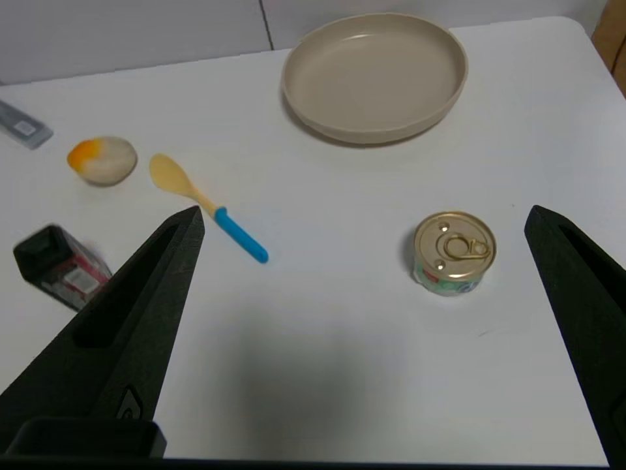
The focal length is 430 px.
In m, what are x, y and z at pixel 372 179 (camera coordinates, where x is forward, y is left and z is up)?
(0.430, -0.060, 0.056)

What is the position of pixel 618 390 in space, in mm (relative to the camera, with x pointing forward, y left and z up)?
(81, -60, -31)

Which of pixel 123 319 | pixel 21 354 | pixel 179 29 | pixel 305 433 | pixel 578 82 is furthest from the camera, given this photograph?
pixel 179 29

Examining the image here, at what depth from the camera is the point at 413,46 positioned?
20.24 inches

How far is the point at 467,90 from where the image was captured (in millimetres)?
485

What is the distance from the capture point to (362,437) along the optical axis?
0.986 ft

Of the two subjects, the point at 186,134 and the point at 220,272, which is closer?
the point at 220,272

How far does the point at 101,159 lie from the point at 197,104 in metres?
0.141

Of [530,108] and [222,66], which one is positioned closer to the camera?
[530,108]

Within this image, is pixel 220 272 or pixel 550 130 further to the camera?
pixel 550 130

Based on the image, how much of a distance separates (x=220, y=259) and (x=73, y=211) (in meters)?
0.183

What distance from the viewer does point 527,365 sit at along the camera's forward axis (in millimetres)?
312

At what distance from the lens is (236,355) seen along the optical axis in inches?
13.65

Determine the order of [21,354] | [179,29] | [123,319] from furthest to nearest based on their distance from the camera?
1. [179,29]
2. [21,354]
3. [123,319]

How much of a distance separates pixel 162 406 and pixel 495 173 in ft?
1.200

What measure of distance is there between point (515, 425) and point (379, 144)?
292 mm

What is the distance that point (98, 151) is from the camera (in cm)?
44.8

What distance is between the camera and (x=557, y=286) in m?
0.106

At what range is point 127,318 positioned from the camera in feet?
0.284

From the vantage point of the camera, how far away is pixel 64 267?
0.340 metres

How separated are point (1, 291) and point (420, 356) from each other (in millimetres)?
392

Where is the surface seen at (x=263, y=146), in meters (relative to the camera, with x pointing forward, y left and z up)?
(0.475, 0.054, 0.098)

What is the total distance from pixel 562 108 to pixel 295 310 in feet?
1.187
